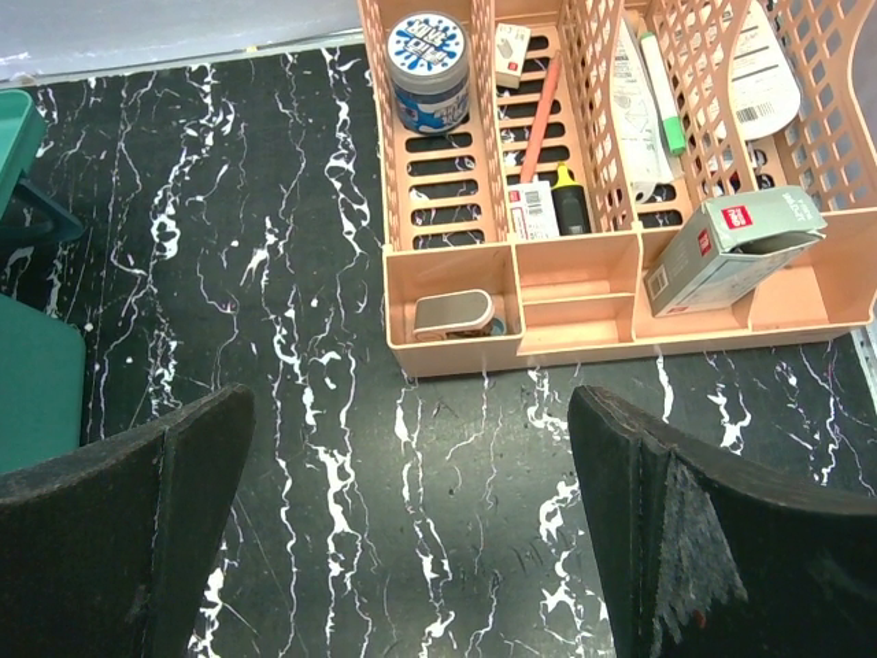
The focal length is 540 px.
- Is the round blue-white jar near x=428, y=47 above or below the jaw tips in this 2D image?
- above
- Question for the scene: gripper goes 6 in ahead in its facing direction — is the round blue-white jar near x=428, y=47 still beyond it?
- yes
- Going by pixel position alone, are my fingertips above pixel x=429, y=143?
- no
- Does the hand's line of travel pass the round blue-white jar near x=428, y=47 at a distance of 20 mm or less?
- no
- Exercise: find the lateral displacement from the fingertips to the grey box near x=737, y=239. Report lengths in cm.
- right: 16.5 cm
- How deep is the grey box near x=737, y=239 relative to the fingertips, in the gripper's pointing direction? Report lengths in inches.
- 5.1 in
